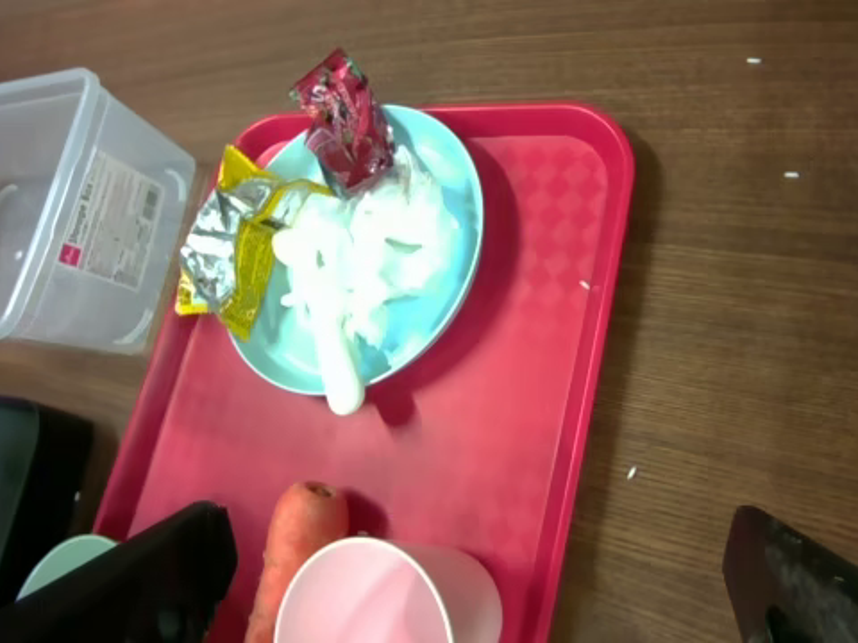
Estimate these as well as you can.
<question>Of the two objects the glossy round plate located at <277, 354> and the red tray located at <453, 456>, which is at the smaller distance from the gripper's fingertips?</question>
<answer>the red tray</answer>
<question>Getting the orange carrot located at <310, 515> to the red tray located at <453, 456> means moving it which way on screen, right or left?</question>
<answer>right</answer>
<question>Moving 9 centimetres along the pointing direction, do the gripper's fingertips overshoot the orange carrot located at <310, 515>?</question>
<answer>no</answer>
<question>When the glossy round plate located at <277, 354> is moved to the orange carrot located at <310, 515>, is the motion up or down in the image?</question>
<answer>down</answer>
